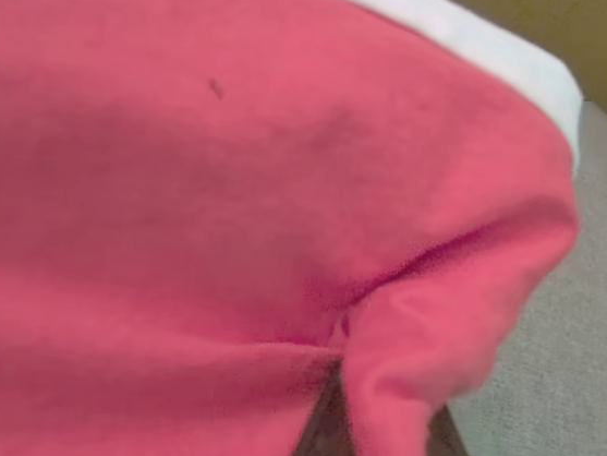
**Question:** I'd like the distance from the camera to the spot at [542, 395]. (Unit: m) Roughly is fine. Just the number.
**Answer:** 0.20

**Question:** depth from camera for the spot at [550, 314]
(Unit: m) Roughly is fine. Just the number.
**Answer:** 0.23

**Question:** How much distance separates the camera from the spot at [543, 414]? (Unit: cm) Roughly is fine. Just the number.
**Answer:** 20

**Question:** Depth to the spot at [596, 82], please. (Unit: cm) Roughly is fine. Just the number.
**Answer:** 40

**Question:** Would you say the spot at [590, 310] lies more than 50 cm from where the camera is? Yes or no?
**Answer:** No.

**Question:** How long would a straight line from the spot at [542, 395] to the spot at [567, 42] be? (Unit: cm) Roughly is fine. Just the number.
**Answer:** 27

